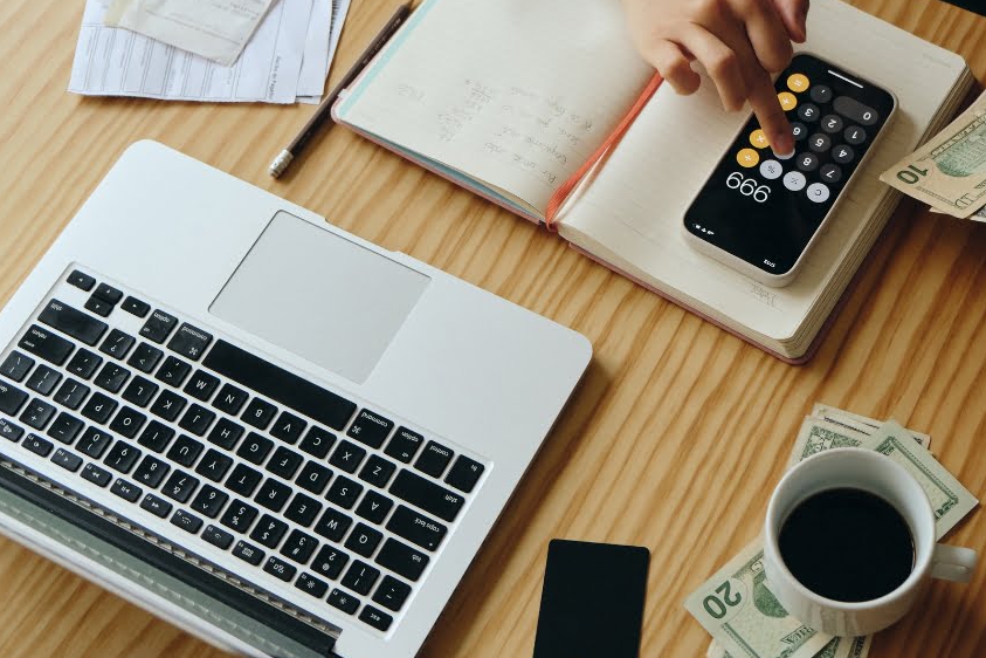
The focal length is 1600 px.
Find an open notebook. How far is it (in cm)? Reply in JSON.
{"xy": [577, 80], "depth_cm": 87.5}
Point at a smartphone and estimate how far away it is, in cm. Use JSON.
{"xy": [795, 185], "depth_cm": 82.9}
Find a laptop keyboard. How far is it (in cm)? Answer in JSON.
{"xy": [229, 451], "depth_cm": 79.5}
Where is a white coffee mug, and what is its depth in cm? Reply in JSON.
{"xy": [888, 491], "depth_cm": 74.1}
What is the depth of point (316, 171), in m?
0.88
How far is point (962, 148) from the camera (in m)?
0.83
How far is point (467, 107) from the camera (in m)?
0.87
